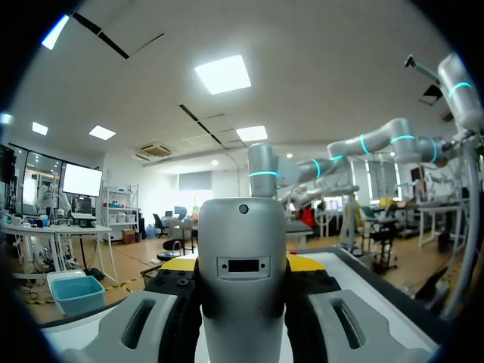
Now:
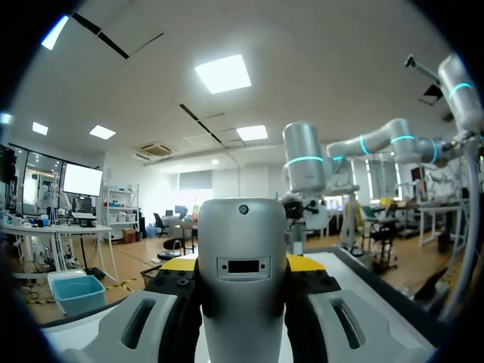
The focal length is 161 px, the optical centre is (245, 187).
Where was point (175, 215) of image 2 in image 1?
[174, 215]
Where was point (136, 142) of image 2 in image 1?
[136, 142]
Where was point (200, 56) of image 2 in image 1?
[201, 56]
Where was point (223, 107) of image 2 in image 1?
[223, 108]
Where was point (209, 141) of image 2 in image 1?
[209, 142]
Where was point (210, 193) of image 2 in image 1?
[210, 193]
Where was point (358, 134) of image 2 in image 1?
[358, 134]
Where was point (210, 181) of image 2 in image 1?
[210, 182]
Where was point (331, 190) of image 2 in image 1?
[331, 191]
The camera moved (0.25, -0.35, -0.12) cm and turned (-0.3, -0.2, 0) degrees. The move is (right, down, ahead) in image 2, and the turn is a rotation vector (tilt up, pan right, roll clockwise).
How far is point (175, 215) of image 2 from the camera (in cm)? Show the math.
In image 1: (174, 215)
Lens distortion: too large to triangulate
Depth ≈ 522.1 cm
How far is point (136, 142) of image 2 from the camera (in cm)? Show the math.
In image 1: (136, 142)
Lens distortion: too large to triangulate
Depth ≈ 320.3 cm
